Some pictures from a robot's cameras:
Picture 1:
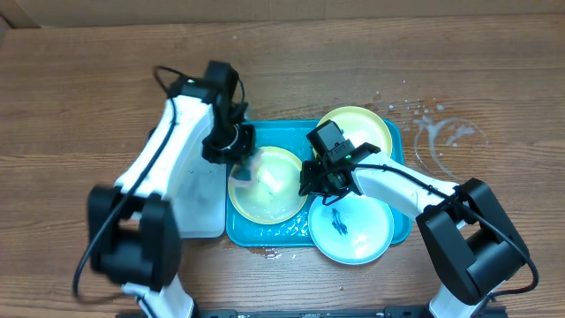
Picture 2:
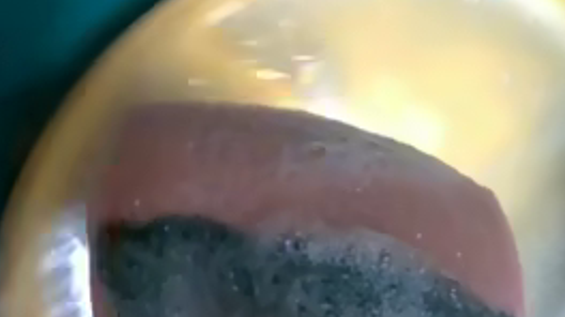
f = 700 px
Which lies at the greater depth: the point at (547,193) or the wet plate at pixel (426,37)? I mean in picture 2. The point at (547,193)
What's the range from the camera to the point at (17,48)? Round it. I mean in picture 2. 14 cm
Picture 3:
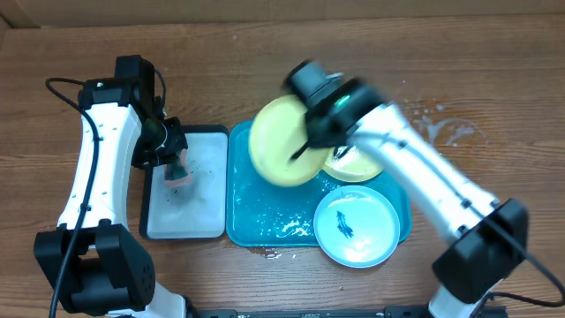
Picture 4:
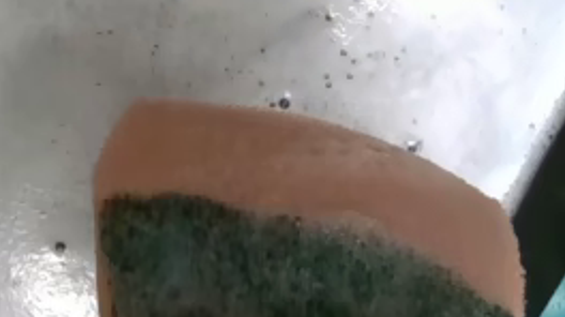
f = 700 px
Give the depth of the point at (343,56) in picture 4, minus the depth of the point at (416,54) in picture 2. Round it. 4 cm
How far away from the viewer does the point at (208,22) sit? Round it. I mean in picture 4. 20 cm
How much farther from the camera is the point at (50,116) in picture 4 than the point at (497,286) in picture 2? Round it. 11 cm
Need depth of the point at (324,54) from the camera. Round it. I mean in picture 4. 21 cm
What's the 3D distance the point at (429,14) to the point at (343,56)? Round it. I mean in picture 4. 3 cm
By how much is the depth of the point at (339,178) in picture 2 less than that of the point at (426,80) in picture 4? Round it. 11 cm
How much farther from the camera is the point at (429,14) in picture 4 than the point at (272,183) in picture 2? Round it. 11 cm
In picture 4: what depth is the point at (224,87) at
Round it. 21 cm
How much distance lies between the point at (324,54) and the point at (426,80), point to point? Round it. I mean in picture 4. 3 cm
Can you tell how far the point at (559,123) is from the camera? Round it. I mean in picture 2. 19 cm
